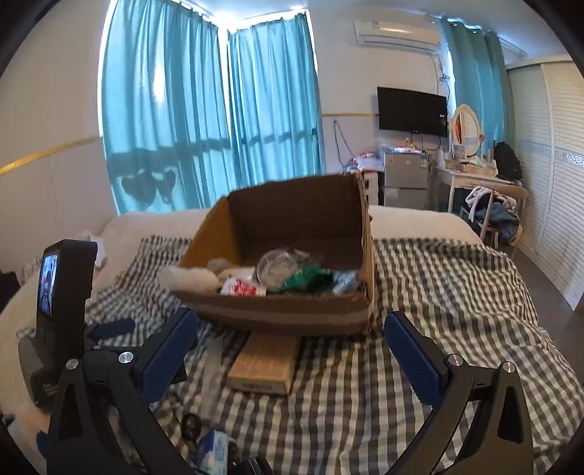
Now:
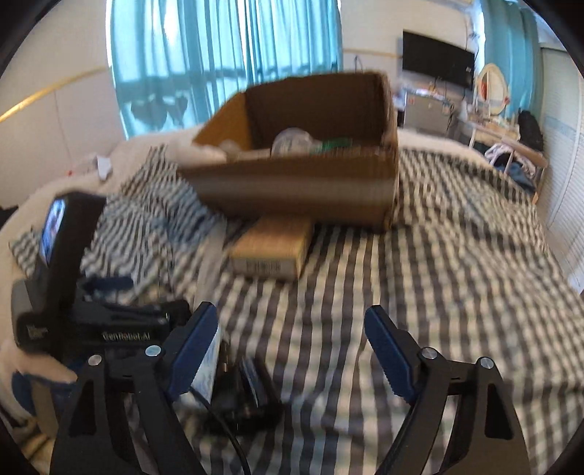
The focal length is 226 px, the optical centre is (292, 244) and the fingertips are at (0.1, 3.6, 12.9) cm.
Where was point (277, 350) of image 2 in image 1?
[275, 452]
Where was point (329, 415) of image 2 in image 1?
out of view
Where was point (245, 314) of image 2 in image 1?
[246, 424]
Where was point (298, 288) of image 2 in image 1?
[288, 401]
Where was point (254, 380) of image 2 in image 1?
[258, 472]
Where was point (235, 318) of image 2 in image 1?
[238, 427]
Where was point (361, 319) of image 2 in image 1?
[340, 427]
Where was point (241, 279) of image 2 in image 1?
[239, 394]
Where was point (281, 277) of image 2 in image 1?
[274, 393]
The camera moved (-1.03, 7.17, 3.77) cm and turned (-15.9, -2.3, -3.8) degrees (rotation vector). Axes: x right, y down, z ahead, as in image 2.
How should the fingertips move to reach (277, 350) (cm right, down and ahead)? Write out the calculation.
In image 1: (275, 452)
Lens distortion: too large to triangulate
Estimated depth ≈ 17.1 cm
Right of the camera ≈ -1.3 cm
Down from the camera ≈ 8.6 cm
Offset = (right, down, depth) - fingertips = (-1.3, 8.6, 17.1) - (0.1, 3.6, 12.9) = (-1.4, 5.0, 4.2) cm
Between the fingers? no
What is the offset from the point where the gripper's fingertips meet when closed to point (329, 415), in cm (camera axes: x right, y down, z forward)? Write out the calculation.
In image 1: out of view, so can't triangulate
Estimated depth ≈ 12.0 cm
Right of the camera ≈ 2.5 cm
Down from the camera ≈ 11.7 cm
Offset = (right, down, depth) - fingertips = (2.5, 11.7, 12.0) - (0.1, 3.6, 12.9) = (2.4, 8.1, -0.9) cm
Between the fingers? no
